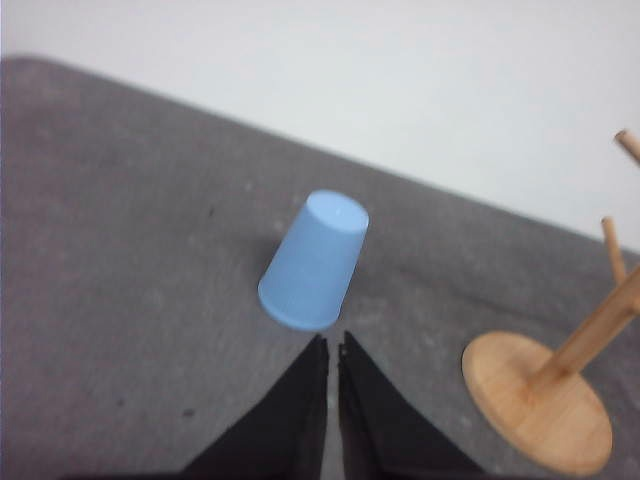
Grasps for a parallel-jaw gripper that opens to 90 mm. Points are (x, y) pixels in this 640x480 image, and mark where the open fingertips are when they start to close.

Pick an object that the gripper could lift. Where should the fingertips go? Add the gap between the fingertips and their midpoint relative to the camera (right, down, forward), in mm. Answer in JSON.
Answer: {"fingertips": [[279, 223], [368, 261]], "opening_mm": 84, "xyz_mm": [-8, 2, 396]}

